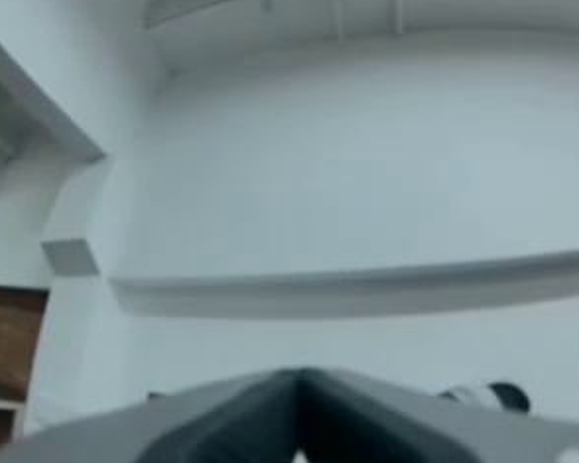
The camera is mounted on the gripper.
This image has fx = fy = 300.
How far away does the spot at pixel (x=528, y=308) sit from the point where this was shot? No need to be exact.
95 cm.
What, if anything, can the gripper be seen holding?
The gripper can't be seen holding anything.
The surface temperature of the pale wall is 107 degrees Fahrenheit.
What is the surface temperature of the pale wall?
107 degrees Fahrenheit
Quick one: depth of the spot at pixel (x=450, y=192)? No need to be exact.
Depth: 110 cm.
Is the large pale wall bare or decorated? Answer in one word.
Bare
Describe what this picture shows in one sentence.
It is a blurry view looking up at a tall, pale wall with a ledge running across it, with a dark and grey shape at the bottom edge and a brown area at the lower left.
